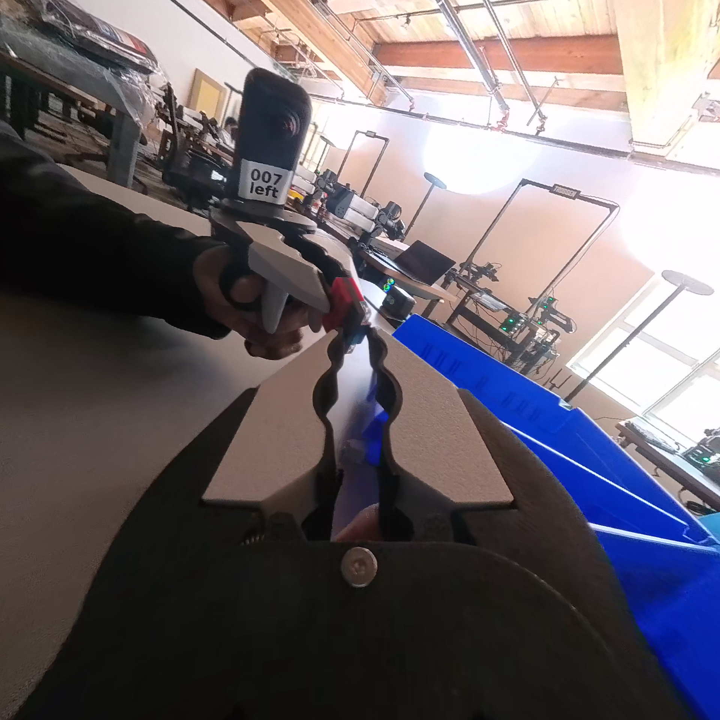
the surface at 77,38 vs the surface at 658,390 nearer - the surface at 77,38
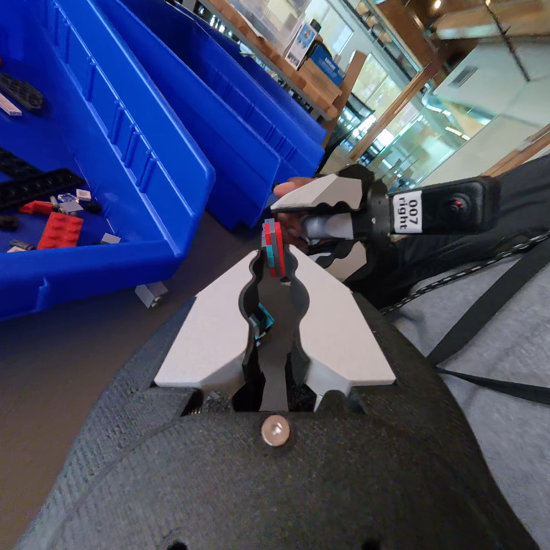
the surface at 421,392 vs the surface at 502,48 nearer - the surface at 421,392
